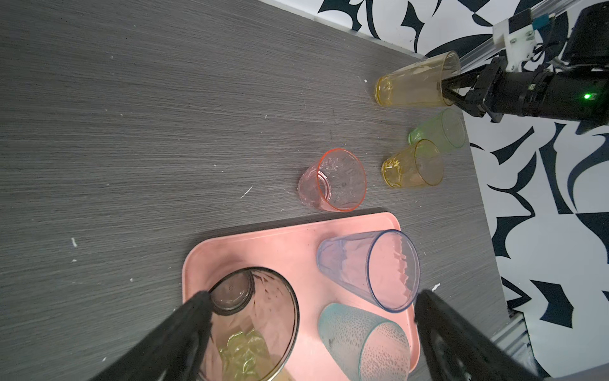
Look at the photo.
To grab the salmon-pink tray near x=282, y=249, do I steer left or right? Return JSON.
Answer: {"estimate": "left"}
Depth reading at the salmon-pink tray near x=282, y=249? Measure in cm. Return JSON.
Answer: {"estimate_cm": 33}
